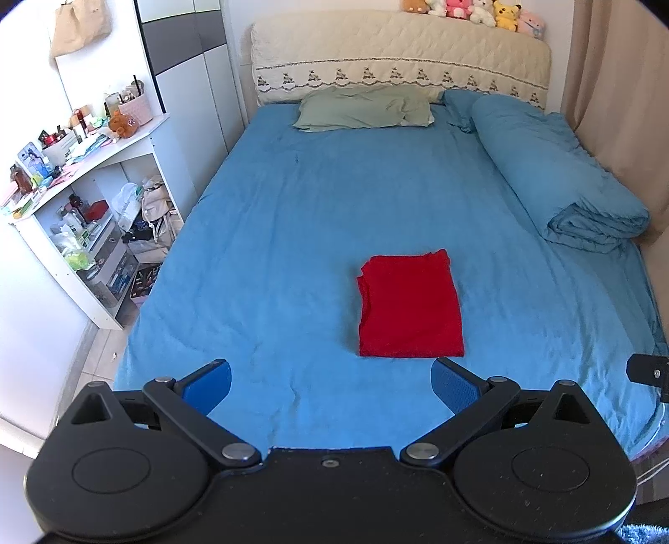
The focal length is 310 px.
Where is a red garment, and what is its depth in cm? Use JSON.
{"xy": [410, 305], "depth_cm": 69.8}
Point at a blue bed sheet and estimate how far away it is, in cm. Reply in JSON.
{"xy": [292, 233], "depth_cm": 88.0}
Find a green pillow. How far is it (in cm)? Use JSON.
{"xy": [363, 109], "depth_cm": 128.8}
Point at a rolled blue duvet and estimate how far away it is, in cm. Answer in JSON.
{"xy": [556, 176], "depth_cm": 74.6}
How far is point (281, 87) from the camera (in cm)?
152.6
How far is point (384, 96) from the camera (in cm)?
131.2
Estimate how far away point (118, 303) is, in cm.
119.1
